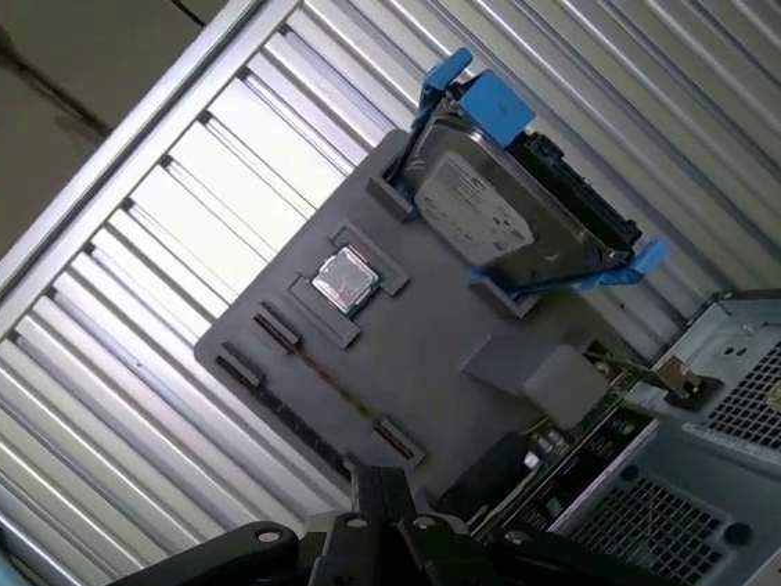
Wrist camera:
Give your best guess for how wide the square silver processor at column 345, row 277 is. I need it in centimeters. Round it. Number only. 3
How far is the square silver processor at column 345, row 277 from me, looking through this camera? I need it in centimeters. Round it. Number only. 35
